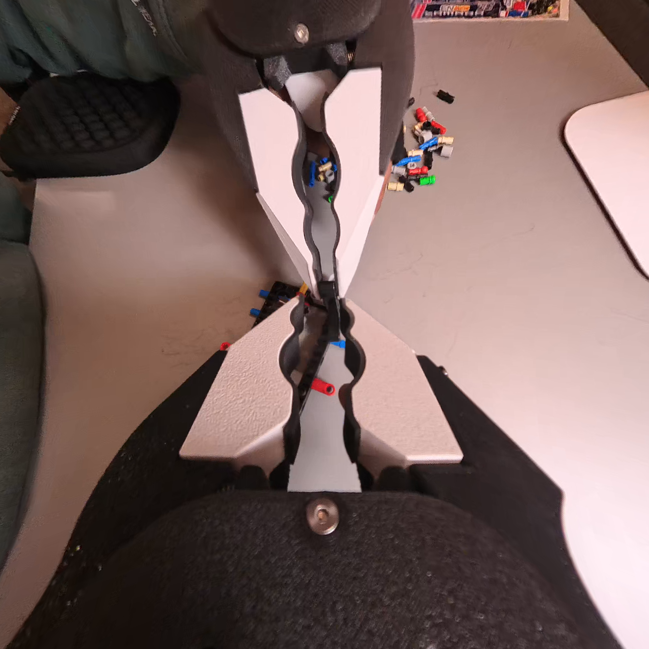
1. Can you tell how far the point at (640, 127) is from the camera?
0.209 m
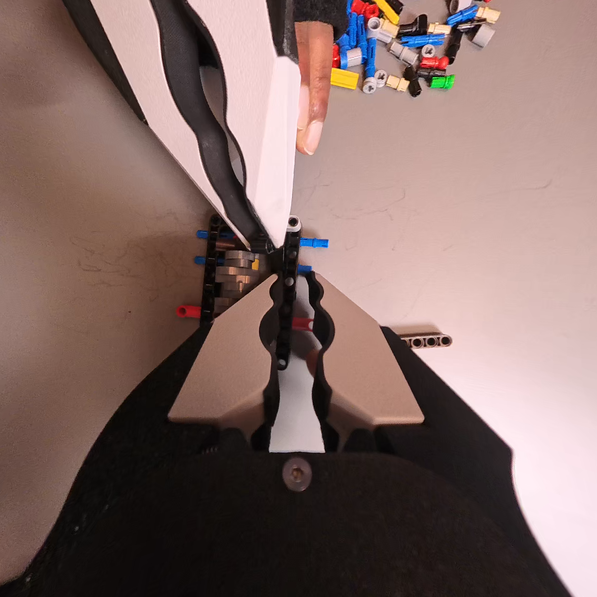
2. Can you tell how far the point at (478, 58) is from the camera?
0.147 m
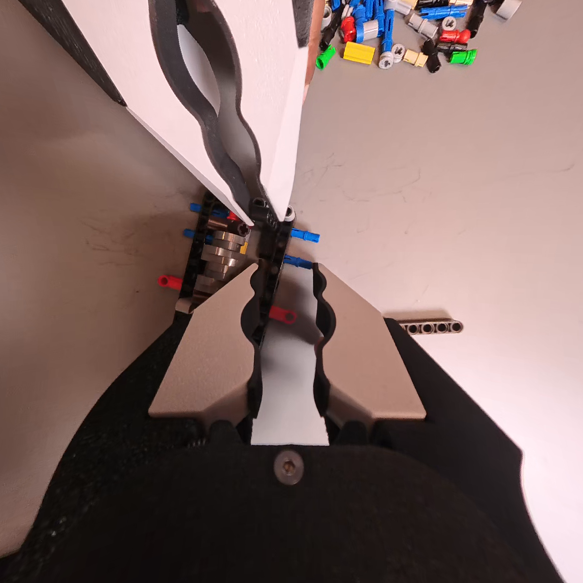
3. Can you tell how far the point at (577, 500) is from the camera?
0.156 m
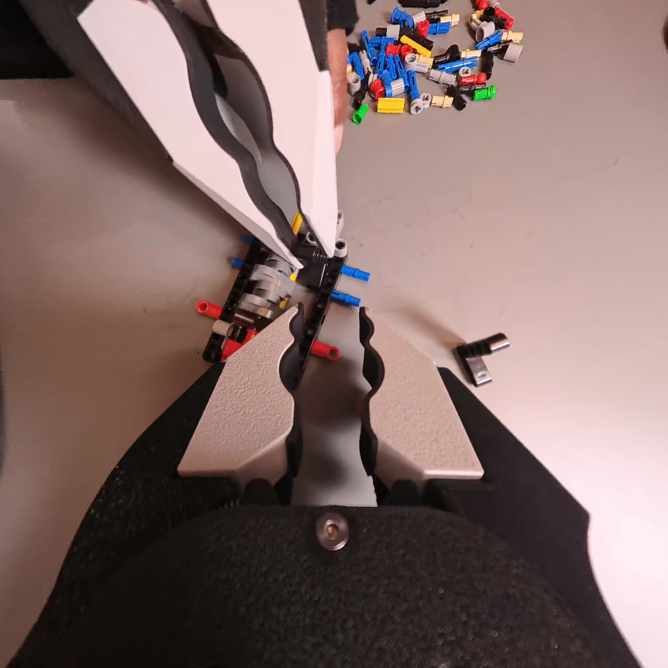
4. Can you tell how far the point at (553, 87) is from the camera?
0.172 m
